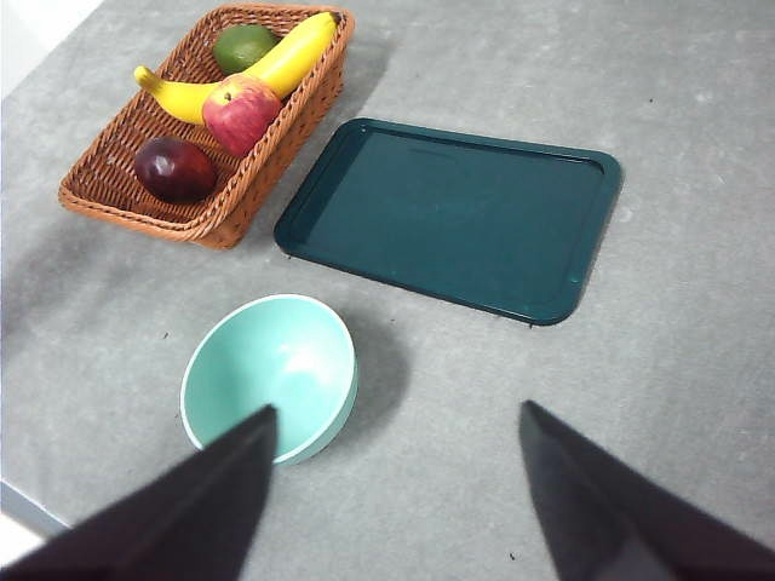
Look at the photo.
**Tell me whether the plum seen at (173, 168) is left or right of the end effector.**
left

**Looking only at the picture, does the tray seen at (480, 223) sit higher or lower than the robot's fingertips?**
higher

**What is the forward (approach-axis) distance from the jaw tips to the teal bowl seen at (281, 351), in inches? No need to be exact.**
10in

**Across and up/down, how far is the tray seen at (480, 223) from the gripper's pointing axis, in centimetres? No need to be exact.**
7cm to the right and 4cm down

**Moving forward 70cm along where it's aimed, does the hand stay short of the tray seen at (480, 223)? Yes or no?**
no

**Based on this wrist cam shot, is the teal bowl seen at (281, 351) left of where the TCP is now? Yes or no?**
yes

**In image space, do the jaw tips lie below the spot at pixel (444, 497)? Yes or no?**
no

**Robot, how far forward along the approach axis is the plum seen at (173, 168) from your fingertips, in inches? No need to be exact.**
15in

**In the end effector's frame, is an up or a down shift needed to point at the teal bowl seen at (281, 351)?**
down

